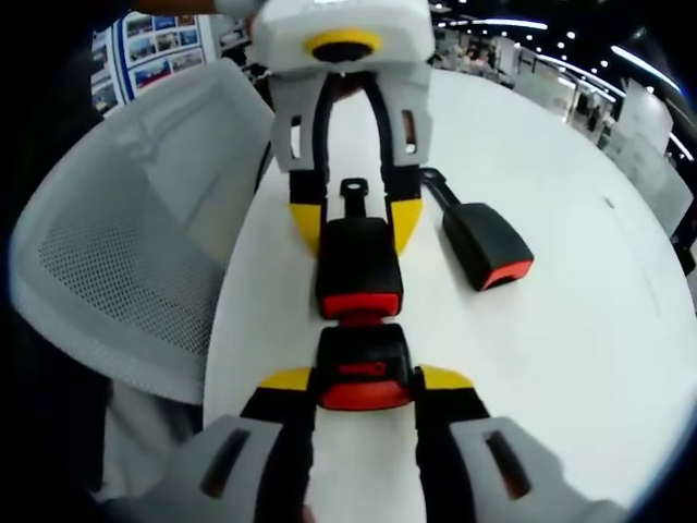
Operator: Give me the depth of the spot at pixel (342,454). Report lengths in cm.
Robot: 9.9cm from the camera.
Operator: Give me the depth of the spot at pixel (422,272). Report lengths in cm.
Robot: 16.6cm from the camera.
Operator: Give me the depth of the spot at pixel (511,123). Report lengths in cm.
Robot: 39.4cm from the camera.
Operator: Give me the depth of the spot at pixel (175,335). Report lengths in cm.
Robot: 12.9cm from the camera.
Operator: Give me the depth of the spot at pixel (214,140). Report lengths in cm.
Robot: 23.1cm from the camera.
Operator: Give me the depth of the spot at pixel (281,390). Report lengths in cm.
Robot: 7.9cm from the camera.
